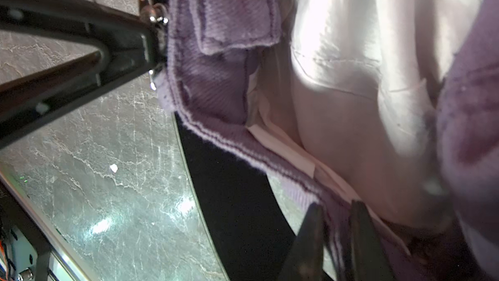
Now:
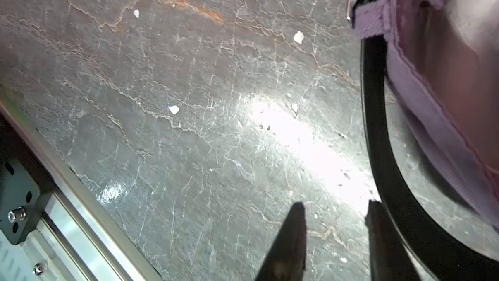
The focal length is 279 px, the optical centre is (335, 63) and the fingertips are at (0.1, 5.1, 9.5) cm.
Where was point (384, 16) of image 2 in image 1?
[166, 95]
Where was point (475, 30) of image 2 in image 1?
[314, 61]
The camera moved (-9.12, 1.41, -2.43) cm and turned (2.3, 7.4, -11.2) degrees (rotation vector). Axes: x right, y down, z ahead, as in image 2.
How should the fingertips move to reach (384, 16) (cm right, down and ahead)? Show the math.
In image 1: (166, 95)
Lens distortion: small
Corrected for the turn = (166, 95) rotated by (-2.3, -7.4, 11.2) degrees = (107, 69)
Shift in x = 107 − 384 = -277 px
Pixels from centre = 107 − 335 = -228 px
Depth = (focal length × move right − pixels from centre × move ahead) ÷ shift = (279 × (-9.12) − (-228) × (-2.43)) ÷ (-277) = (-2544.48 − 554.04) ÷ (-277) = -3098.52 ÷ (-277) = 11.2 cm
Right of the camera = (x − centre x) × depth ÷ focal length = (384 − 335) × 11.2 ÷ 279 = 2.0 cm
Down from the camera = (y − centre y) × depth ÷ focal length = (16 − 63) × 11.2 ÷ 279 = -1.9 cm
Offset = (right, down, depth) − fingertips = (2.0, -1.9, 11.2) − (0.1, 5.1, 9.5) = (1.9, -7.0, 1.7) cm
Between the fingers? no
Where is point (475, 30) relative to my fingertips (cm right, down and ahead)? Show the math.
In image 1: (314, 61)
Lens distortion: small
Corrected for the turn = (314, 61) rotated by (-2.3, -7.4, 11.2) degrees = (277, 65)
Shift in x = 277 − 475 = -198 px
Pixels from centre = 277 − 335 = -58 px
Depth = (focal length × move right − pixels from centre × move ahead) ÷ shift = (279 × (-9.12) − (-58) × (-2.43)) ÷ (-198) = (-2544.48 − 140.94) ÷ (-198) = -2685.42 ÷ (-198) = 13.6 cm
Right of the camera = (x − centre x) × depth ÷ focal length = (475 − 335) × 13.6 ÷ 279 = 6.8 cm
Down from the camera = (y − centre y) × depth ÷ focal length = (30 − 63) × 13.6 ÷ 279 = -1.6 cm
Offset = (right, down, depth) − fingertips = (6.8, -1.6, 13.6) − (0.1, 5.1, 9.5) = (6.7, -6.7, 4.1) cm
Between the fingers? no
